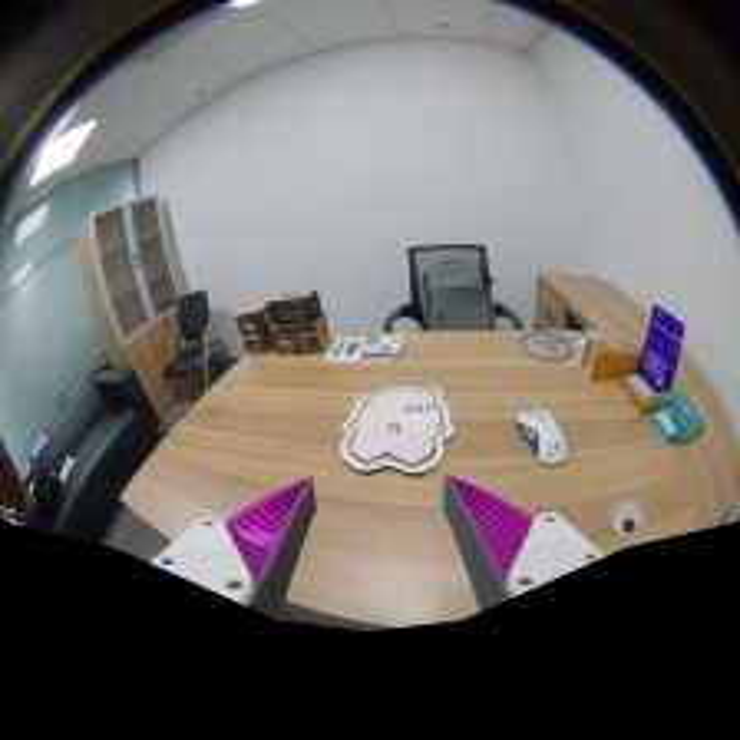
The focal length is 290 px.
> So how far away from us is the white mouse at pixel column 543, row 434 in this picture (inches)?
15.4
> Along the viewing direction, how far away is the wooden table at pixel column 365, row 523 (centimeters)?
35.6
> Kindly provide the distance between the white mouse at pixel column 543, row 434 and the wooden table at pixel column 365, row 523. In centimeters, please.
30.4
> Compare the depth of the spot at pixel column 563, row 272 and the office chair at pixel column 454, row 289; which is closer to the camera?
office chair at pixel column 454, row 289
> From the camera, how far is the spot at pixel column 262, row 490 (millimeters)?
424
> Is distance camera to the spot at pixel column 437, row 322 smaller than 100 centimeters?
No
